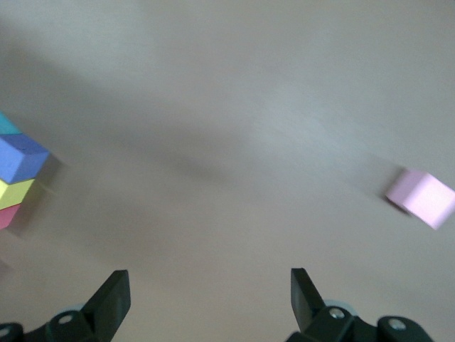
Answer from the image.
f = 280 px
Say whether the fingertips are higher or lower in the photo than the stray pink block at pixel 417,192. lower
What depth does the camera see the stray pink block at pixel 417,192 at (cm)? 42.8
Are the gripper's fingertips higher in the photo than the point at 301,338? yes
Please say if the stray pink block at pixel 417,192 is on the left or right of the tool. right
